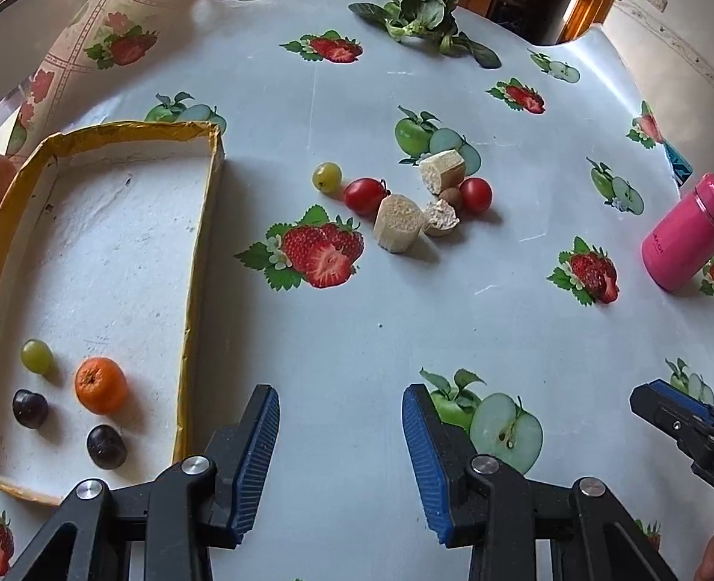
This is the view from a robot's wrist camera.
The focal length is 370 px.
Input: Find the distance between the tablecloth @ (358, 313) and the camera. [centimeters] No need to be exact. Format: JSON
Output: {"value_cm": 26}
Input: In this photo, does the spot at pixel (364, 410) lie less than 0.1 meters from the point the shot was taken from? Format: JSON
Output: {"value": false}
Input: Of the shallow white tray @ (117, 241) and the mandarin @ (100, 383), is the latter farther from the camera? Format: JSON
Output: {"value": false}
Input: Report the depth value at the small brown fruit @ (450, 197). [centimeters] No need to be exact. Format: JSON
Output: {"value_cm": 30}
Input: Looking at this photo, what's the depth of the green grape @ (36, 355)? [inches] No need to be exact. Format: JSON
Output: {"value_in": 7}
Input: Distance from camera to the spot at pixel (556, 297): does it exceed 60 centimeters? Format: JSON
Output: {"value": false}
